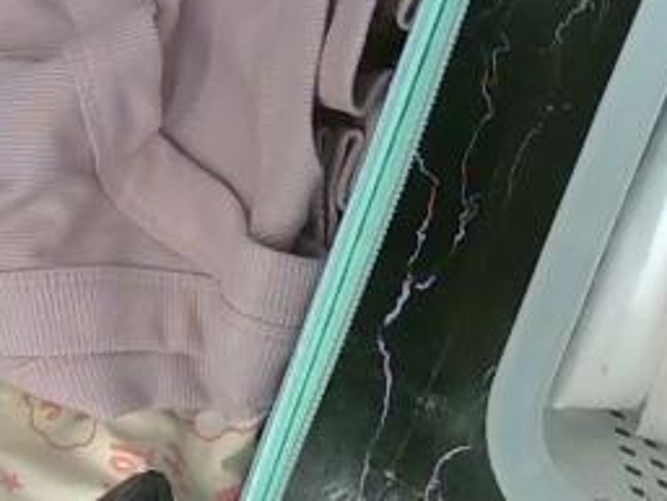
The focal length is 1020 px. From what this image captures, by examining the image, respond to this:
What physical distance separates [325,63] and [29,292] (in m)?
0.10

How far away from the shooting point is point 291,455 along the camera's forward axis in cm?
23.7

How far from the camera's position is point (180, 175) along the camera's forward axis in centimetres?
29.8

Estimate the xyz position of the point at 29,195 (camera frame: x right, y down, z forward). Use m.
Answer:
(-0.084, -0.014, 0.291)

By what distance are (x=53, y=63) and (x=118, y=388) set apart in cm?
9.3

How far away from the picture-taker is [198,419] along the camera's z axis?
0.32 meters

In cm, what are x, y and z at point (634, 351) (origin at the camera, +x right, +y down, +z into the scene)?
(8.4, 2.8, 28.0)

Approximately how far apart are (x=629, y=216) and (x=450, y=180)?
0.312ft

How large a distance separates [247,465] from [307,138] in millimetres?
106

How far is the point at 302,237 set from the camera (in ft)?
0.95

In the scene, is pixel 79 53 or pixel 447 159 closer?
pixel 79 53

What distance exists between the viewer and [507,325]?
0.35m

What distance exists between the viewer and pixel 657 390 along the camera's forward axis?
30.6cm

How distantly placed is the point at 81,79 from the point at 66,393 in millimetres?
90

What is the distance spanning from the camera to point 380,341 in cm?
35.8

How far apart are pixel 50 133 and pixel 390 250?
122 mm

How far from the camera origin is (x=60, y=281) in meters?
0.29

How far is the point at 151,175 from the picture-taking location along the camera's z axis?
29.8 cm

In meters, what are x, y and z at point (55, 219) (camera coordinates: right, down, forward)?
(-0.078, -0.008, 0.293)
